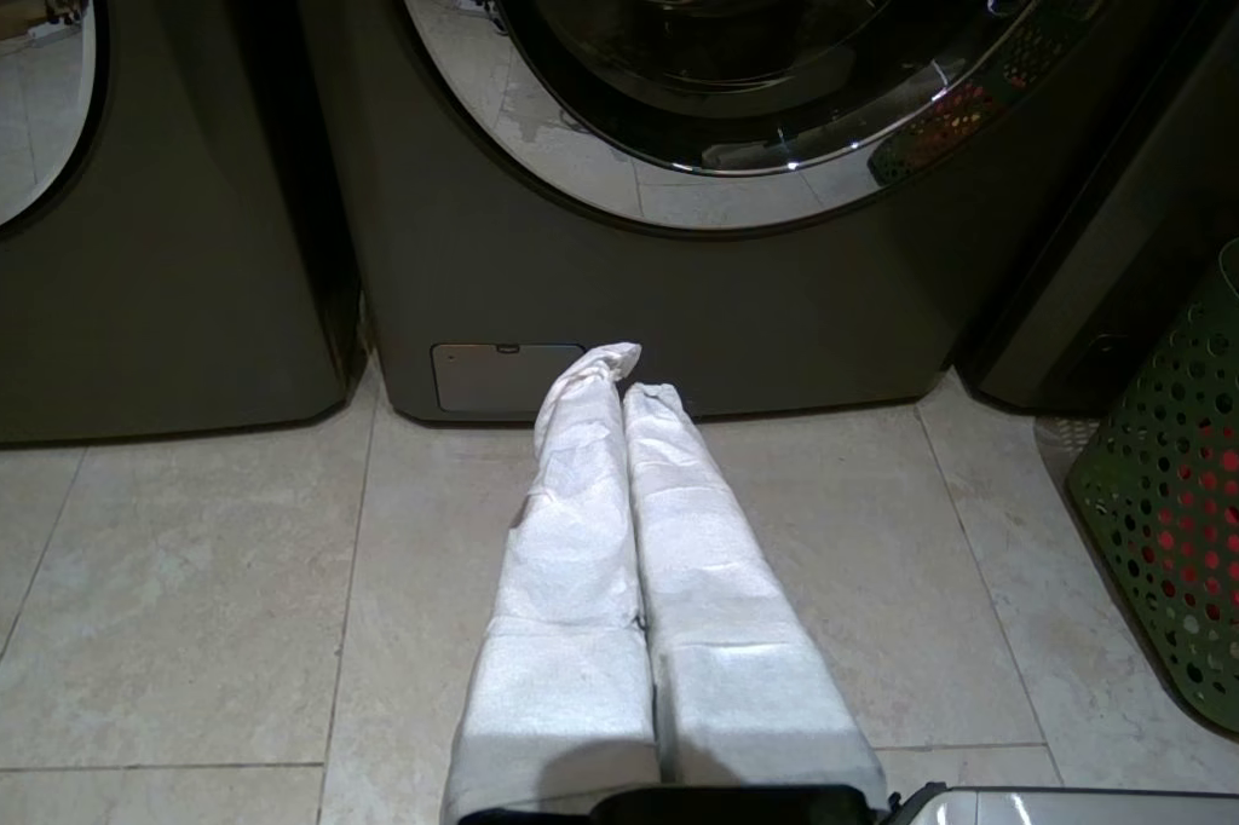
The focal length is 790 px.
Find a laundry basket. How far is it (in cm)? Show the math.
Location: (1194, 476)
Endpoints: (1194, 296), (1194, 710)
Span in the image = 710 - 296 = 414 px
Physical span ≈ 40.6 cm
Distance = focal length · physical span / span in the image = 790 · 40.6 / 414 = 77.5 cm
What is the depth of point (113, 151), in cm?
67.0
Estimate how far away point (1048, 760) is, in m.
0.753
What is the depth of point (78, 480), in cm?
95.7
